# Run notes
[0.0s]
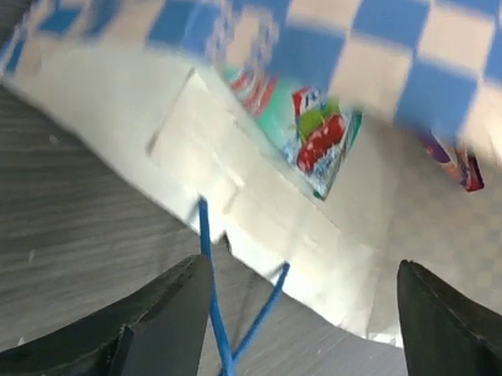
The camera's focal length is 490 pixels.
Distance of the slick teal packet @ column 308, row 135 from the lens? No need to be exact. Approx. 25 cm.
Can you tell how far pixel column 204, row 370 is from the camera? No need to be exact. Approx. 23 cm.
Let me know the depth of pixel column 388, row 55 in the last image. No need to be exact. Approx. 10 cm.
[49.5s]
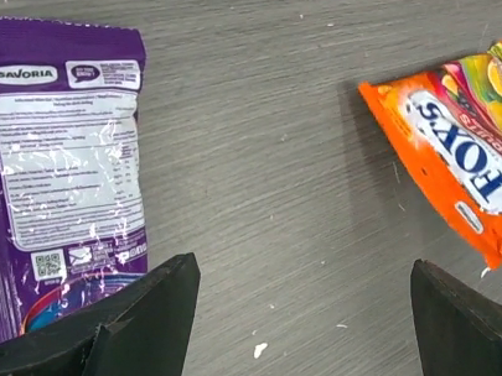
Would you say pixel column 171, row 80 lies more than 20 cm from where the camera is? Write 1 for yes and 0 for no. 1
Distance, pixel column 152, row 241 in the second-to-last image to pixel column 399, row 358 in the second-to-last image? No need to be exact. Approx. 43 cm.
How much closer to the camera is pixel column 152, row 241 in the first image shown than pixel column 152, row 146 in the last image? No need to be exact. 6 cm.
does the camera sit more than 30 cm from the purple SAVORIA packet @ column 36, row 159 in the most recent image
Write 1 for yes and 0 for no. 0
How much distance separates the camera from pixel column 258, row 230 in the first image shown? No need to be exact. Approx. 24 cm.
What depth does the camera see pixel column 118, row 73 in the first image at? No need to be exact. Approx. 17 cm.
